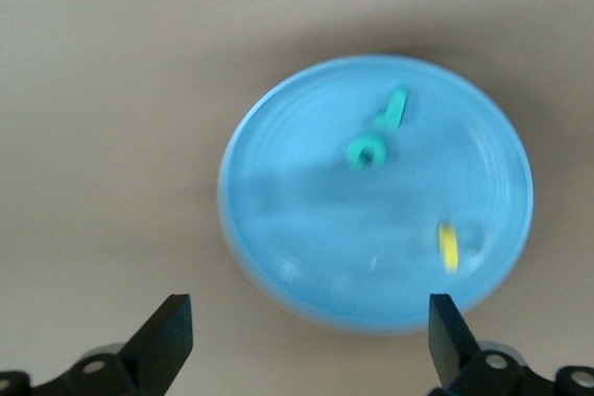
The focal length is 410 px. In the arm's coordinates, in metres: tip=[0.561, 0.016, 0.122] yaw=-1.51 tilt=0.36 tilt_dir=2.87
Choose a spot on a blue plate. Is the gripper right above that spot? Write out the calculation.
Blue plate: pixel (302, 230)
Where the gripper would land: (341, 170)
Gap right in the picture ≈ -0.029 m
Gap up in the picture ≈ -0.048 m
Picture right, in the arm's axes = (cos(yaw), sin(yaw)) = (cos(-1.51), sin(-1.51)) = (0.061, -0.998)
Picture up, in the arm's axes = (-sin(yaw), cos(yaw)) = (0.998, 0.061)
Move = gap right × picture right + gap up × picture up = -0.029 × (0.061, -0.998) + (-0.048) × (0.998, 0.061) = (-0.050, 0.026) m
Target = tip + move = (0.561, 0.016) + (-0.050, 0.026) = (0.511, 0.042) m
Distance to move = √((-0.050)² + 0.026²) = 0.056 m
Lined up (within 0.02 m)? 0.056 ≥ 0.02, so no
